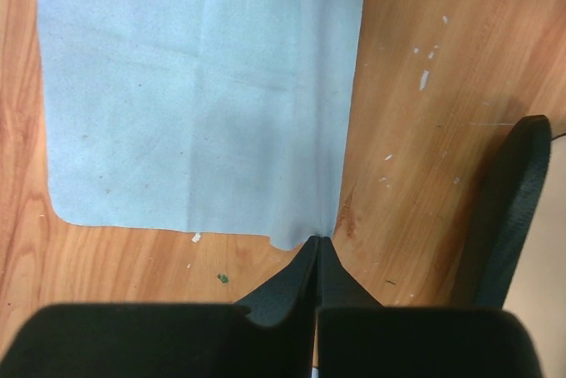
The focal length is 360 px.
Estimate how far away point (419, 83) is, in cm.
16.3
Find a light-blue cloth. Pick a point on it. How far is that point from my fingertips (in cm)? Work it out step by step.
Where the fingertips would meet: pixel (319, 244), depth ≈ 14.9 cm
Light-blue cloth: pixel (198, 87), depth ≈ 14.2 cm
Forward = object depth - fingertip depth = 14.2 - 14.9 = -0.7 cm
Right of the fingertips ≈ -4.8 cm
Down from the fingertips ≈ -6.4 cm
Distance = √(forward² + right² + down²) = √((-0.7)² + (-4.8)² + (-6.4)²) = 8.0 cm
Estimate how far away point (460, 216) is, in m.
0.19
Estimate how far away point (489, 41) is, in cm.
16.3
